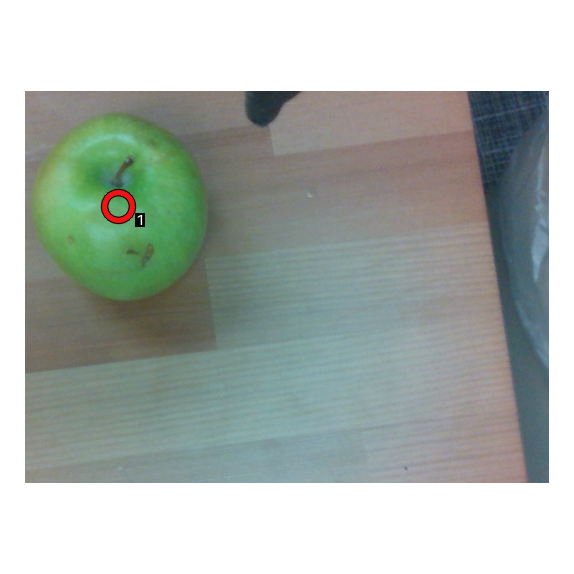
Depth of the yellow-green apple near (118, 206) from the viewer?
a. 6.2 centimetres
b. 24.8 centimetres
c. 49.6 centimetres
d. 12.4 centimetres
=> b
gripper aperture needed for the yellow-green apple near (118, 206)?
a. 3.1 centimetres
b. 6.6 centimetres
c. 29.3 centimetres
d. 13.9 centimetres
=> b
